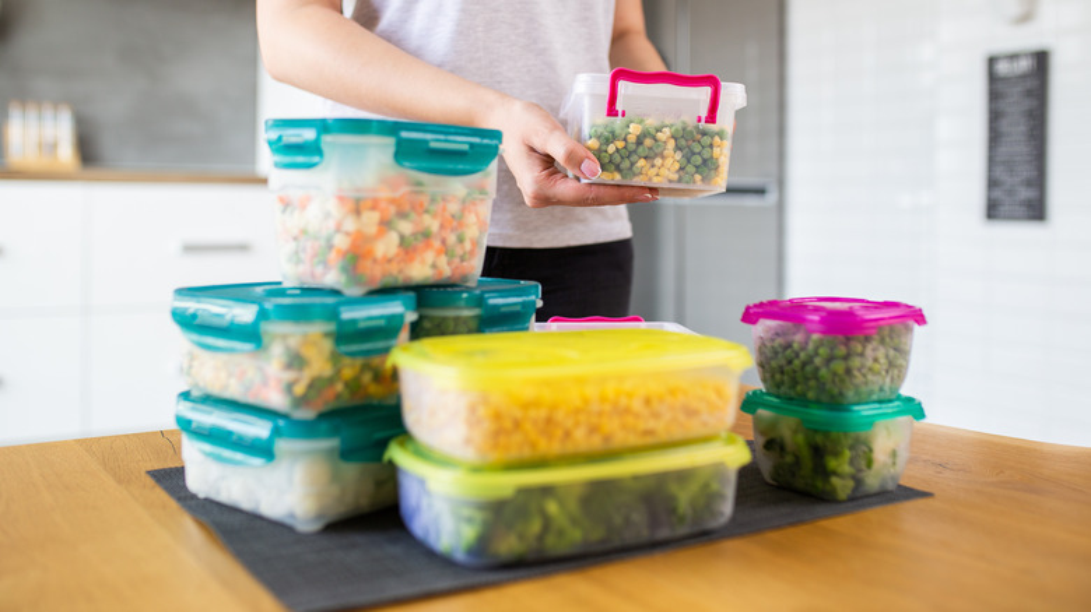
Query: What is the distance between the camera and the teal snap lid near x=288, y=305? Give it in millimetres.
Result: Looks like 881 millimetres.
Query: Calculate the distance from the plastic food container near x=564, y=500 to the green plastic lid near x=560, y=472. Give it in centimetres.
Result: The distance is about 2.1 centimetres.
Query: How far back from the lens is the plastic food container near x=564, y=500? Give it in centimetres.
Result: 83.7 centimetres, roughly.
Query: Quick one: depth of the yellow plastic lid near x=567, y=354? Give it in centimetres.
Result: 84.9 centimetres or so.
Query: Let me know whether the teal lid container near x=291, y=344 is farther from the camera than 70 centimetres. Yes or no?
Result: yes
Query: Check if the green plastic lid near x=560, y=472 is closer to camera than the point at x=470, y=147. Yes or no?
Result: yes
